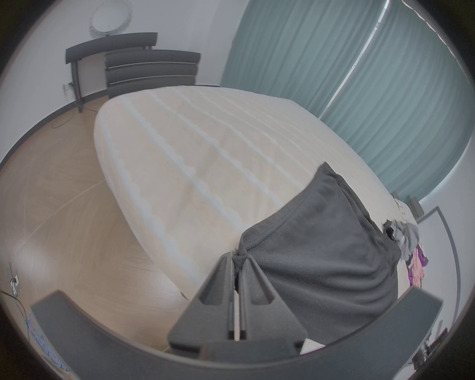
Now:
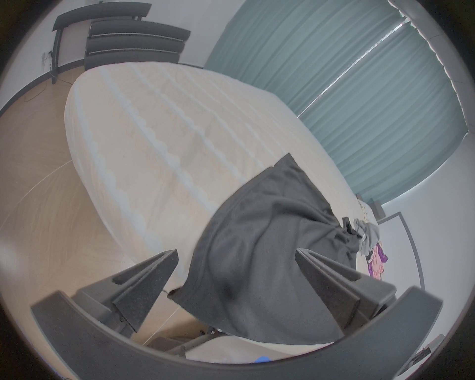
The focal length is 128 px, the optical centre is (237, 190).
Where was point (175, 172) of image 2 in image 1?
[191, 181]
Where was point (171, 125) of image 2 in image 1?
[188, 140]
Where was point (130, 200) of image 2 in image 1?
[150, 207]
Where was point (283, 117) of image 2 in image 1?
[302, 120]
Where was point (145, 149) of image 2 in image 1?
[164, 163]
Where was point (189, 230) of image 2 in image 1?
[204, 235]
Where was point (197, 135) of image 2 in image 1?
[213, 146]
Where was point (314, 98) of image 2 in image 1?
[331, 97]
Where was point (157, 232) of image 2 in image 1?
[173, 236]
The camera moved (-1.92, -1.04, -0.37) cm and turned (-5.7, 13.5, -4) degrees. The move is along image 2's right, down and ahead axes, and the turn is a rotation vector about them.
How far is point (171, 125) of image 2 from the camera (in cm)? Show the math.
In image 1: (188, 140)
Lens distortion: too large to triangulate
Estimated depth ~ 17.6 cm
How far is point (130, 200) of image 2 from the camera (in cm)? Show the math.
In image 1: (150, 207)
Lens distortion: too large to triangulate
Estimated depth ~ 10.9 cm
